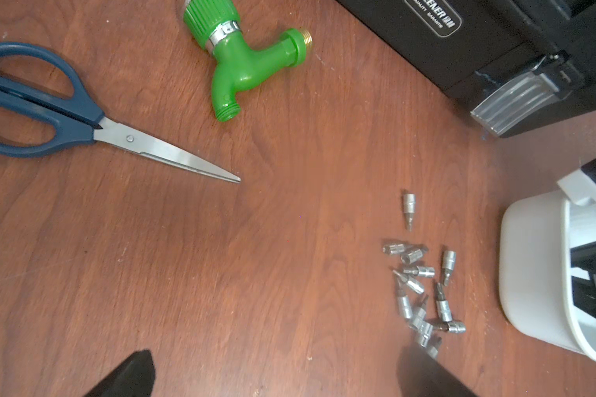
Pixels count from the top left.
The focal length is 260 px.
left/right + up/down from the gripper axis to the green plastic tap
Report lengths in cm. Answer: left by 2cm, then up by 9cm
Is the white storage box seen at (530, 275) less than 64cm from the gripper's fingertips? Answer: yep
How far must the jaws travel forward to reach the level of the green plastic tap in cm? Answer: 16cm
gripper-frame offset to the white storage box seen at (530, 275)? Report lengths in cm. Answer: right by 25cm, then down by 8cm, then forward by 14cm
